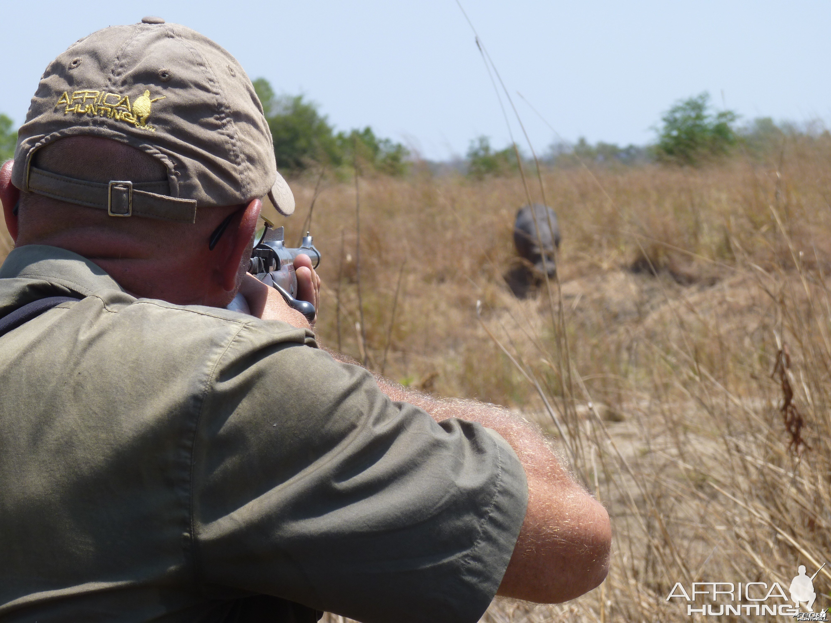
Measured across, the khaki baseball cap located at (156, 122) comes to 7.5 in.
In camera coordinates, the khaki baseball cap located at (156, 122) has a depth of 30.8 in.
